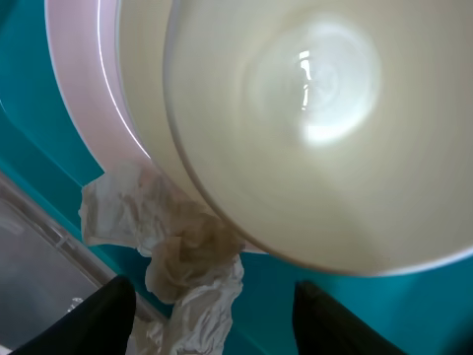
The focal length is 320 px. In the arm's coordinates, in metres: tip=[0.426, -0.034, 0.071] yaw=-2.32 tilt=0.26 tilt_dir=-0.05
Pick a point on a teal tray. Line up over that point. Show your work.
Teal tray: at (434, 310)
Spot straight below the gripper: (235, 211)
Offset right in the picture ≈ 0.102 m
Offset up in the picture ≈ -0.049 m
Picture right, in the arm's axes = (cos(yaw), sin(yaw)) = (cos(-2.32), sin(-2.32)) = (-0.681, -0.732)
Picture up, in the arm's axes = (-sin(yaw), cos(yaw)) = (0.732, -0.681)
Move = offset right × picture right + offset up × picture up = 0.102 × (-0.681, -0.732) + (-0.049) × (0.732, -0.681) = (-0.105, -0.041) m
Goal = tip + move = (0.426, -0.034) + (-0.105, -0.041) = (0.321, -0.075) m
Length of the move = √((-0.105)² + (-0.041)²) = 0.113 m
Lined up to begin with (within 0.02 m)? 0.113 ≥ 0.02, so no
